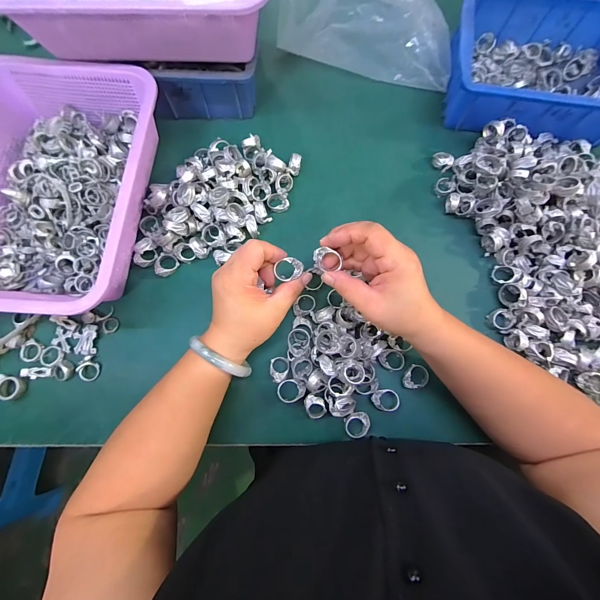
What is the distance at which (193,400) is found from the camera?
0.891 ft

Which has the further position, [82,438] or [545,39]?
[545,39]

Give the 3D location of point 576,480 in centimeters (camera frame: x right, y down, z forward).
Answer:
(22.0, 14.4, 22.9)

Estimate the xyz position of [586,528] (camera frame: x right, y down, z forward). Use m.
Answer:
(0.181, 0.144, 0.182)

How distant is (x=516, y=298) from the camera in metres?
0.348

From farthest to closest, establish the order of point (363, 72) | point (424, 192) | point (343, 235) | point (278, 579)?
point (363, 72) > point (424, 192) > point (343, 235) > point (278, 579)

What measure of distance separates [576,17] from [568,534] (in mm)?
603

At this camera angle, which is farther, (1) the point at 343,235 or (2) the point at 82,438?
(2) the point at 82,438

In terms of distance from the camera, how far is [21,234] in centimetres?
36.1

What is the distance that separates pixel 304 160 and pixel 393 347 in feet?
0.931

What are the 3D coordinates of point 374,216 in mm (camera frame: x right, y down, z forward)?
(101, -113, 389)

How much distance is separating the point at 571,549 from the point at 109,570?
0.988ft

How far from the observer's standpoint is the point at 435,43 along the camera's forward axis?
0.416m

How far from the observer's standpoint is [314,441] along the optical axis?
32.2 cm

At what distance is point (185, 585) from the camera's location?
0.611 ft

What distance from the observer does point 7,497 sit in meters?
0.764

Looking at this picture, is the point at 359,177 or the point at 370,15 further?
the point at 370,15

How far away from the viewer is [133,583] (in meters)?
0.197

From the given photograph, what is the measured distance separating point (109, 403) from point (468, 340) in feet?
1.262

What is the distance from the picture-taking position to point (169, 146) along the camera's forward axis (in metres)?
0.409

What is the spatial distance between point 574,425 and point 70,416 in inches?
19.88

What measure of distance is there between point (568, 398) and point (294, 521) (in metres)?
0.266

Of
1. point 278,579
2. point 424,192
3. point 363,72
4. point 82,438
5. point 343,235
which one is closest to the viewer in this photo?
point 278,579
